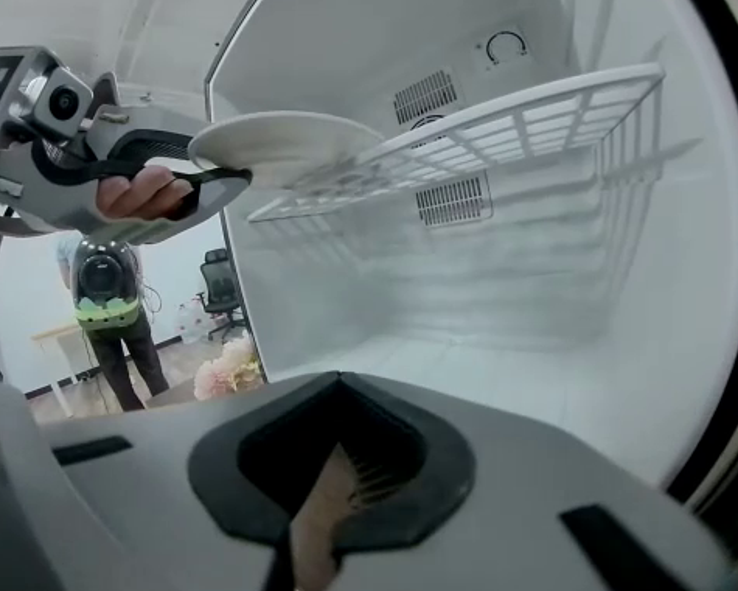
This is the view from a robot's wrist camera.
The scene depth at the point at (181, 318) is 2776 millimeters.
Between the point at (409, 238) and the point at (546, 160), the distance is 200 millimeters.
From the lens, the point at (378, 125) is about 296 millimeters away.
The scene depth at the point at (546, 160) is 200 millimeters.
